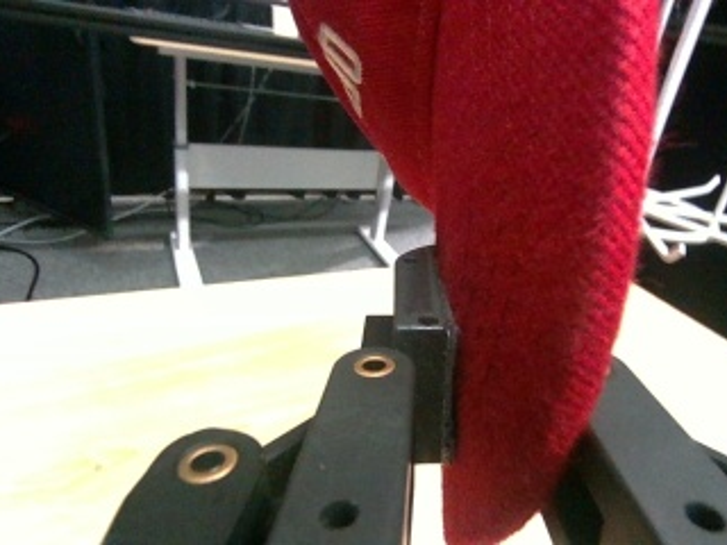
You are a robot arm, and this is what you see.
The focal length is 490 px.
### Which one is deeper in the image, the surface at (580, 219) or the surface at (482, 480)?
the surface at (482, 480)

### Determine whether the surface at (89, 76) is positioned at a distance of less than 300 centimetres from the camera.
yes

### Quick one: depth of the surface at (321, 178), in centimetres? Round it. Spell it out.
one hundred eighty-one centimetres

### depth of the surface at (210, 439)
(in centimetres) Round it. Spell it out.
six centimetres

